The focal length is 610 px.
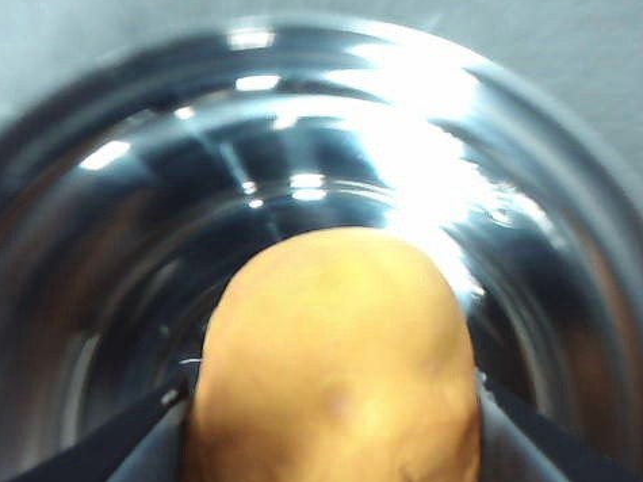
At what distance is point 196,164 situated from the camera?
0.744 feet

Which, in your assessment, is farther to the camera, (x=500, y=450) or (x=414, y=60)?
(x=414, y=60)

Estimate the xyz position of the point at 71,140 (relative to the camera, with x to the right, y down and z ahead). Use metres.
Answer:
(-0.083, -0.033, 0.206)

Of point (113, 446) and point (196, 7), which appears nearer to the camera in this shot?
point (113, 446)

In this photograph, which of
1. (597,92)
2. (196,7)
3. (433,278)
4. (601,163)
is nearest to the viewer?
(433,278)

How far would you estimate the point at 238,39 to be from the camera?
195 mm

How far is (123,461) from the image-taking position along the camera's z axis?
0.299 ft

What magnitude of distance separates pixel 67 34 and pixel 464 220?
29.9cm

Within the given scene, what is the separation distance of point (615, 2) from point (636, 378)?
25.8 cm

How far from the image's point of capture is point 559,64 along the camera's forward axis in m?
0.333

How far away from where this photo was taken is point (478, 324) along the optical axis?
0.753 ft

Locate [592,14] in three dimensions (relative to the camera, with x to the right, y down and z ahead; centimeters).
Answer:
(14.9, -12.4, 34.2)

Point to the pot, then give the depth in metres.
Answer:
(50,260), 0.218 metres

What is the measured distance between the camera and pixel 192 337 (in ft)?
0.861

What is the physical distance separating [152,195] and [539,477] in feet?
0.577

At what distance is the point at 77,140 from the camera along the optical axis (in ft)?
0.676

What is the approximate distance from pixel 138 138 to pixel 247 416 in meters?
0.139

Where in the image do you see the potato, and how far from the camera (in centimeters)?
[333,416], 9.5 centimeters

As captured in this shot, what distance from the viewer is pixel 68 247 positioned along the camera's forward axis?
221mm
